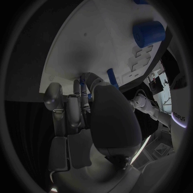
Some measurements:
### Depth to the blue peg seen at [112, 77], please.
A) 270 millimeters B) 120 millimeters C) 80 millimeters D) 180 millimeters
B

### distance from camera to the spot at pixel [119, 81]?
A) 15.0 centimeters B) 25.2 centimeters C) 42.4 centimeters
B

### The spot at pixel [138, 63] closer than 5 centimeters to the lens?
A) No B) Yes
A

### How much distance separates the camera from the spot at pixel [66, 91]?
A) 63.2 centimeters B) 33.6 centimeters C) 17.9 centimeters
C

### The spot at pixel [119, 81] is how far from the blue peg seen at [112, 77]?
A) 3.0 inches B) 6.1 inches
B

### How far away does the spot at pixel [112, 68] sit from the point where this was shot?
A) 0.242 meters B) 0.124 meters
B

